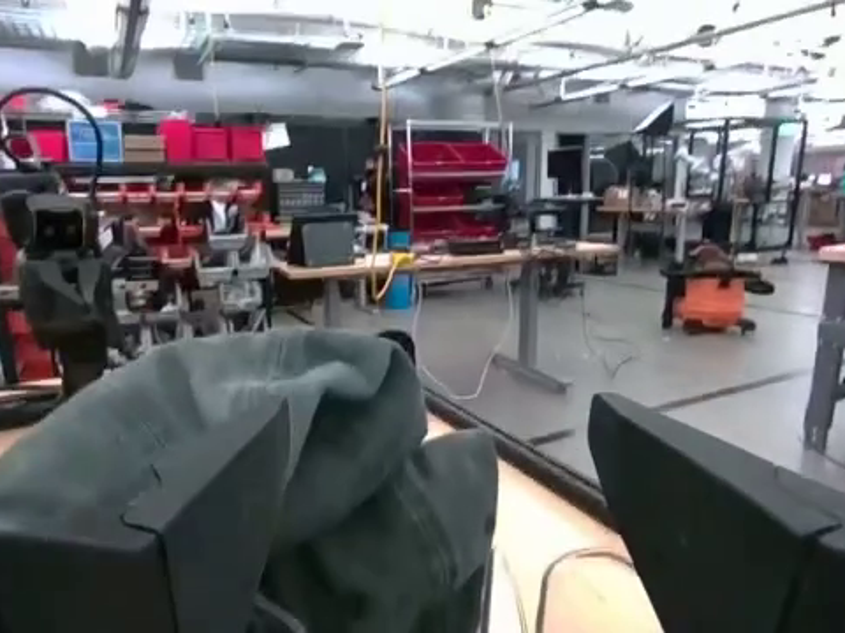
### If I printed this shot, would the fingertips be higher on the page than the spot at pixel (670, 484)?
Yes.

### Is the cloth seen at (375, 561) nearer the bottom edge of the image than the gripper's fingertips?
Yes.

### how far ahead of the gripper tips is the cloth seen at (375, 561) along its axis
The cloth is 6.9 cm ahead.

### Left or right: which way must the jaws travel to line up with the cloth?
From what I can see, left.

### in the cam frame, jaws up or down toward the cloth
Go down to aim at the cloth.

